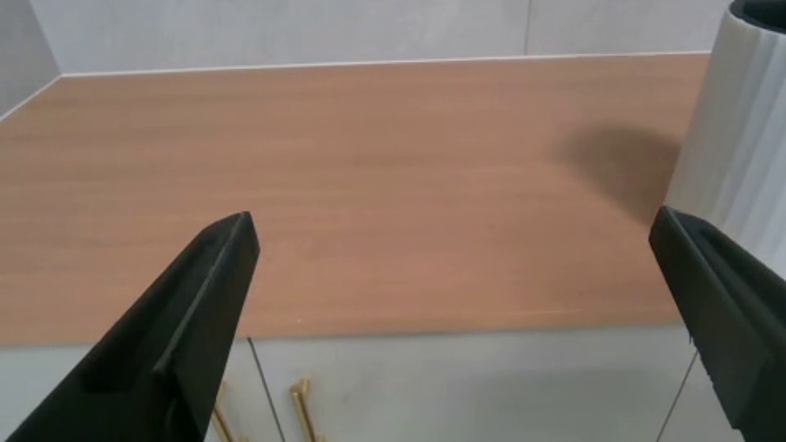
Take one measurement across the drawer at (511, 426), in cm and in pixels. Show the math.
Actual span ≈ 36.0 cm
Edge pixels: (285, 434), (661, 422)
Span in pixels = √((661 − 285)² + (434 − 422)²) = 376 px
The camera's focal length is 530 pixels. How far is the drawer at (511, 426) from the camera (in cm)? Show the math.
Depth = focal length × actual span / span in pixels = 530 × 36.0 / 376 = 50.7 cm
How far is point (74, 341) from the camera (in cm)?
39.1
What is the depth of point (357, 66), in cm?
82.9
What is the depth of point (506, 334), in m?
0.407
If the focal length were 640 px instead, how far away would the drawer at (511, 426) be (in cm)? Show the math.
Depth = focal length × actual span / span in pixels = 640 × 36.0 / 376 = 61.3 cm
